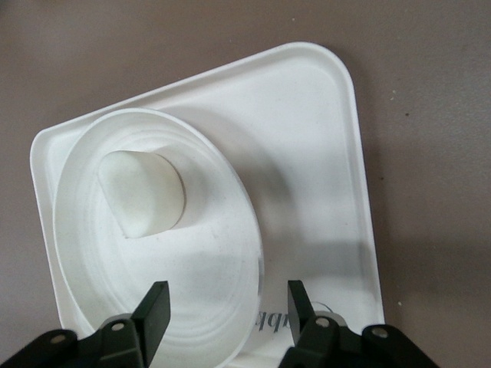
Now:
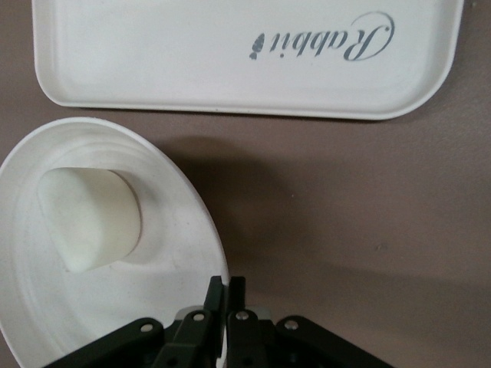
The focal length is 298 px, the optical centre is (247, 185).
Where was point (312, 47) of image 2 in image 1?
[271, 327]
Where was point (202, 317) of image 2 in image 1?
on the gripper
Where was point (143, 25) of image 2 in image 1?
[133, 292]
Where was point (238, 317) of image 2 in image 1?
on the gripper
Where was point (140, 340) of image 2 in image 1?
on the gripper
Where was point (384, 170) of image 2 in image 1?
out of view
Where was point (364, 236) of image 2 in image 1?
out of view
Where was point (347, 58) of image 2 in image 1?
hidden
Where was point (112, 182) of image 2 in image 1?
moved
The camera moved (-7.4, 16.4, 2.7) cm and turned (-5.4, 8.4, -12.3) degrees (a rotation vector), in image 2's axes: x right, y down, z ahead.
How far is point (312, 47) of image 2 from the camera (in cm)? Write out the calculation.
Match in image 1: (271, 327)
Lens distortion: small
Corrected for the turn = (271, 327) rotated by (5.4, -8.4, 12.3) degrees = (201, 292)
Disparity in y = 292 - 47 = 245 px
Pixels from centre = 292 - 185 = 107 px
Depth = (focal length · move down - pixels from centre · move ahead) / disparity = (298 · 16.4 - 107 · 2.7) / 245 = (4887.2 - 288.9) / 245 = 4598.3 / 245 = 18.8 cm
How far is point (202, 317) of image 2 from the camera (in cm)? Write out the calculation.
Match in image 1: it moves with the camera, so can't triangulate
Depth ≈ 11.7 cm
